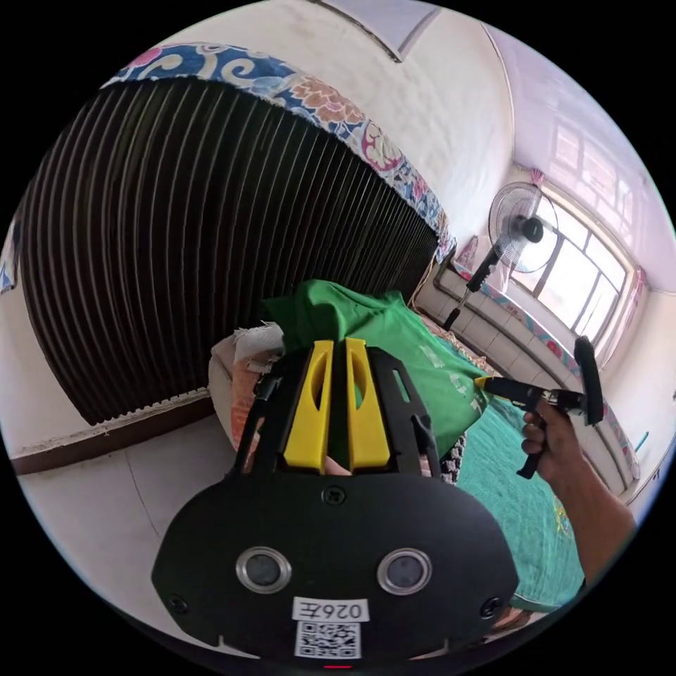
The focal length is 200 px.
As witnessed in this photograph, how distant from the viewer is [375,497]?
0.045m

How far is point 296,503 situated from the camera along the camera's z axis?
43 mm

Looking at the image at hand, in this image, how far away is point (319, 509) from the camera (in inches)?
1.66

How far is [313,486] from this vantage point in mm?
48

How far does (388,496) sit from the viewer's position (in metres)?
0.045

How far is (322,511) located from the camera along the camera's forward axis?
0.042 metres

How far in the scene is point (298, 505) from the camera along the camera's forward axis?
1.69 inches

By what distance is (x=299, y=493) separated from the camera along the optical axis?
0.150 feet
